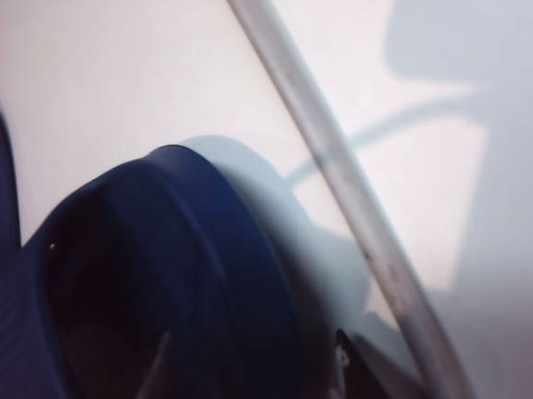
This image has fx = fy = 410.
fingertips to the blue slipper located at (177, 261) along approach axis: 2.9 cm
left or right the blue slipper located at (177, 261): left
